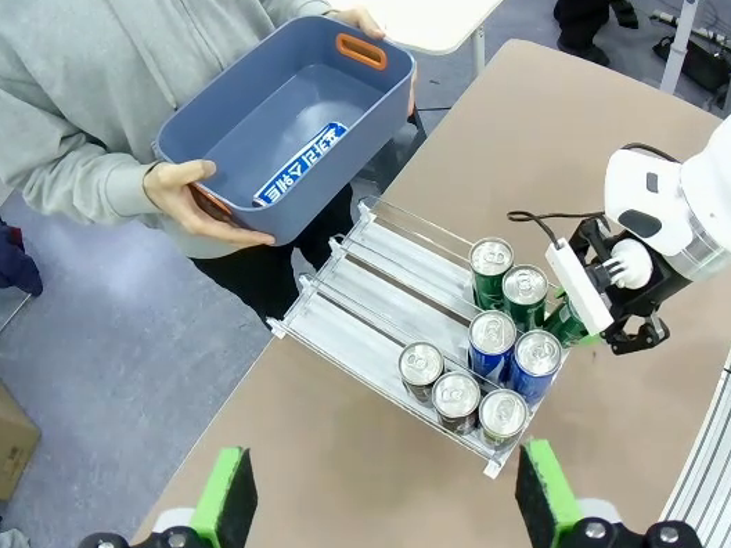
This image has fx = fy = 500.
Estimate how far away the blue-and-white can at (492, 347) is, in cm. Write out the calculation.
Physical size ~ 4.5 cm
Edge pixels: (470, 347), (511, 347)
Apparent size = 511 - 470 = 41 px
Distance = focal length * physical size / apparent size = 500 * 4.5 / 41 = 54.9 cm
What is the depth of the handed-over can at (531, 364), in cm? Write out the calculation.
Physical size ~ 4.6 cm
Edge pixels: (514, 355), (552, 375)
Apparent size = sqrt((552 - 514)**2 + (375 - 355)**2) = 43 px
Distance = focal length * physical size / apparent size = 500 * 4.6 / 43 = 53.5 cm
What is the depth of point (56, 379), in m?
1.805
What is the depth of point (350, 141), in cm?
52.8
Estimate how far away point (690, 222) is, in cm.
31.3
